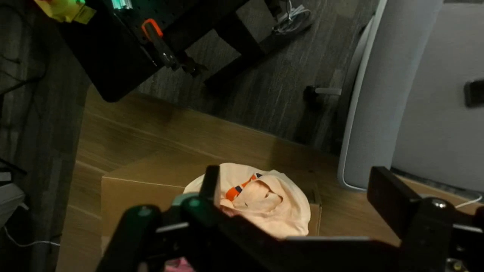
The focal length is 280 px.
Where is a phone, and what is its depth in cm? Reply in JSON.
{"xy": [469, 87], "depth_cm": 80.4}
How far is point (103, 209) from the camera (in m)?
0.598
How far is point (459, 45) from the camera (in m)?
0.800
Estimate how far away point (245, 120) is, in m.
1.529
